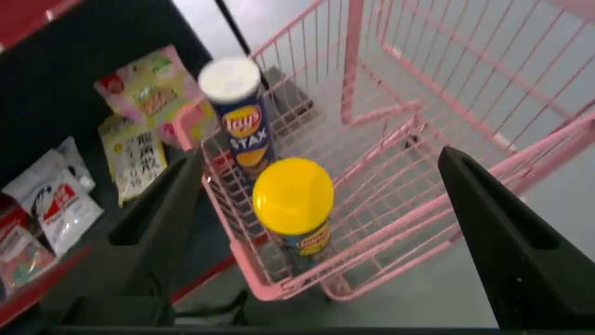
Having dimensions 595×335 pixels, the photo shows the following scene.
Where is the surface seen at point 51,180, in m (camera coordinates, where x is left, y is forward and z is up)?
(0.573, 0.732, -0.012)

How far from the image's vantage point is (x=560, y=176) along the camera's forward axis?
36.84 inches

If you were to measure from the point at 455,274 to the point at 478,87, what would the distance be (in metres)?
0.669

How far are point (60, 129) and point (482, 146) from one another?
4.004ft

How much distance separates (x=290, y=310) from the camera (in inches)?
39.03

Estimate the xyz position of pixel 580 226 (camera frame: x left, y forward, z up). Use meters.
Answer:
(-0.820, 0.877, -0.144)

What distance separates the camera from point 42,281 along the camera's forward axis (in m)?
0.713

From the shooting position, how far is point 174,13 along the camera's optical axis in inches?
27.82

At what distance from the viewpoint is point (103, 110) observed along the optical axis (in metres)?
0.774

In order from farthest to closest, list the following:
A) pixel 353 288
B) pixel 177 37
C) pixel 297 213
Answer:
1. pixel 353 288
2. pixel 177 37
3. pixel 297 213

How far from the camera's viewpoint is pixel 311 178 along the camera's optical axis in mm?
275

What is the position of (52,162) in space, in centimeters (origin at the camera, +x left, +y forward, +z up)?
(58.3, 74.7, 3.2)

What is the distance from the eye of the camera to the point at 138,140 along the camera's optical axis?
2.406 ft

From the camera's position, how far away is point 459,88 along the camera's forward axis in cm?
111.1

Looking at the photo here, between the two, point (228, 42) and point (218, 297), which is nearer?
point (218, 297)

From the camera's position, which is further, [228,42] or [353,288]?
[228,42]

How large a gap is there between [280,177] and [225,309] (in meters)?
0.915

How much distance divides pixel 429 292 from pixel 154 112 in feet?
2.865

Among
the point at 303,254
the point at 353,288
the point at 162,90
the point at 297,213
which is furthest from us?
the point at 353,288

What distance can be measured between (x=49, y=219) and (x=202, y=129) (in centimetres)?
41.2

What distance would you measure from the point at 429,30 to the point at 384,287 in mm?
1017

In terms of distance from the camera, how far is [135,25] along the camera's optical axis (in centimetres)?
67.9

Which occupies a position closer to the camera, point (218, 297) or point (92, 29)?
point (92, 29)
